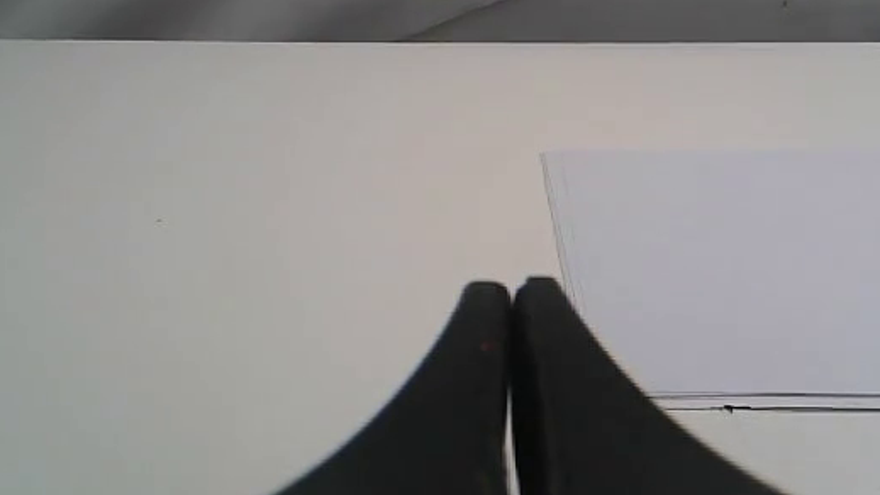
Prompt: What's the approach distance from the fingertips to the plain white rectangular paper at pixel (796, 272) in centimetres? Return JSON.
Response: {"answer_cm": 30.1}

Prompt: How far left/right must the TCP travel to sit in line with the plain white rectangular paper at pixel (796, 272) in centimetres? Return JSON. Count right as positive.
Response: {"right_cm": 15.6}

